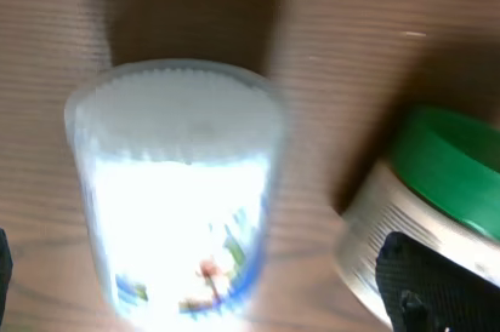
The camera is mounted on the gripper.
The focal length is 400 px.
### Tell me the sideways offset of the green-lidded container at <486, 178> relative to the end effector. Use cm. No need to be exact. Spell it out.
Right by ten centimetres

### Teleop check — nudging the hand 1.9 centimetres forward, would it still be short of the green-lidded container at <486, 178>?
Yep

